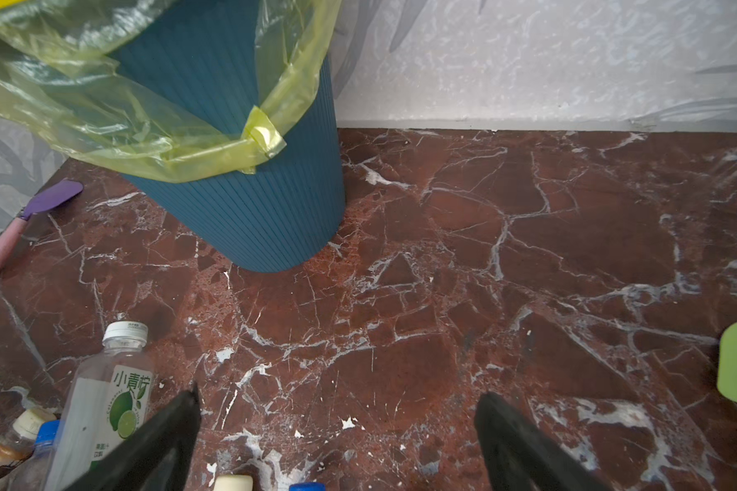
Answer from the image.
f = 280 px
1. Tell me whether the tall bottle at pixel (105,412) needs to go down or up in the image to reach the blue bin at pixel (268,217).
up
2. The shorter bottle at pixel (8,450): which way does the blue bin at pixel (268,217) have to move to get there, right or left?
left
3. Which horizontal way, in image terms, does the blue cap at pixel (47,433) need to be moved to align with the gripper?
right
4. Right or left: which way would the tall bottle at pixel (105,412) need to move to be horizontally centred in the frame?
right
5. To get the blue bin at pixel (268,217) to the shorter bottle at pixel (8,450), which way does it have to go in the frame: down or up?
down
